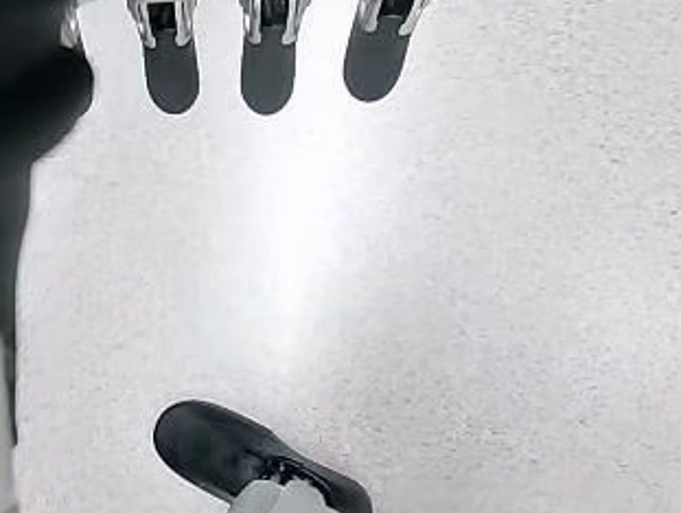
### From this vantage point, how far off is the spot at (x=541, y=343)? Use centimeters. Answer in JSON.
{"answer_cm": 60.9}

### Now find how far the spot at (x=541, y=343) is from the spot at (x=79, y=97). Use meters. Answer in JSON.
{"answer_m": 0.579}

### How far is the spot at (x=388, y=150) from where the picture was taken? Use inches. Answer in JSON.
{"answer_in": 24.5}

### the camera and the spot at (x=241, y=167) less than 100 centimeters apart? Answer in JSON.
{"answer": true}

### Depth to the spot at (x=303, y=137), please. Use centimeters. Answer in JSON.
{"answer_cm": 62.2}

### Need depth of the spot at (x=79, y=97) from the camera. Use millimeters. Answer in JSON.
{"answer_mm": 66}

